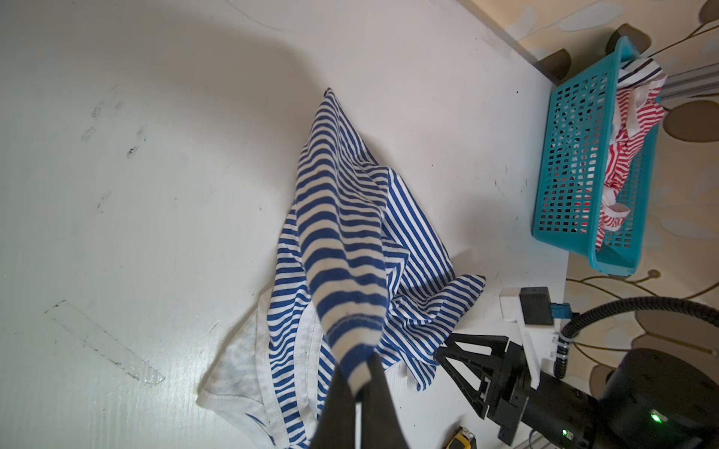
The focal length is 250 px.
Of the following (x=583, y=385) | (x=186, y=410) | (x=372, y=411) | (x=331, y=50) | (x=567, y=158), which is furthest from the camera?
(x=583, y=385)

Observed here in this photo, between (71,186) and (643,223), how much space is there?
852mm

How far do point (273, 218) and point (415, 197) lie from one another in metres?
0.183

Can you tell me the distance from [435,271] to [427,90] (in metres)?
0.229

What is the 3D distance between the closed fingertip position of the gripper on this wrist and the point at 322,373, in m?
0.217

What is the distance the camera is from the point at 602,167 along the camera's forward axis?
0.384 meters

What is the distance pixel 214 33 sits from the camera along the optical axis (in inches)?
8.25

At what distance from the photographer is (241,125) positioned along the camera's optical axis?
224 mm

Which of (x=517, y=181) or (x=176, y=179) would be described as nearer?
(x=176, y=179)

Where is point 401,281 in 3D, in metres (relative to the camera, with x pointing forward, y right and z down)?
(0.329, 0.055, 0.070)

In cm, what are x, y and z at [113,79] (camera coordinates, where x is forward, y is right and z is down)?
(18.2, -17.9, -9.9)

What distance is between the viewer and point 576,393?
10.59 inches

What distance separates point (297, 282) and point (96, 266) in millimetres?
150

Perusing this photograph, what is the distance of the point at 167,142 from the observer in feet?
0.654

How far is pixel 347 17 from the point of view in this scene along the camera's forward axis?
26.8cm

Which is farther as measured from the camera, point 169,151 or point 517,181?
point 517,181

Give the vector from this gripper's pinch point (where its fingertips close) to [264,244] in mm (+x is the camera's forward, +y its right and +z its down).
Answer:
(147, -91, -33)

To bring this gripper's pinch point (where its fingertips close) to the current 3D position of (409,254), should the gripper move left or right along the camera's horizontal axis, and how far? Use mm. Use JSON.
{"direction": "right", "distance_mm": 66}

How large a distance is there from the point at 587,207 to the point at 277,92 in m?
0.484

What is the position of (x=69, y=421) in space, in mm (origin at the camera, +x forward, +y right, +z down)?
(185, -215, 136)

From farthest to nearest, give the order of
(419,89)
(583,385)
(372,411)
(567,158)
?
(583,385), (567,158), (419,89), (372,411)

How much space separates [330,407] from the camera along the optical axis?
67mm

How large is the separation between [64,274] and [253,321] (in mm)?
136

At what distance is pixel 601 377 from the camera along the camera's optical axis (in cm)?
56.9

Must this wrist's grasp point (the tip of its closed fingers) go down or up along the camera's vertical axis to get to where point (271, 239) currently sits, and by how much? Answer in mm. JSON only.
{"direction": "up", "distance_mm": 37}

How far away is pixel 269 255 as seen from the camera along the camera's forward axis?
0.803 ft

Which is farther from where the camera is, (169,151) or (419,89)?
(419,89)
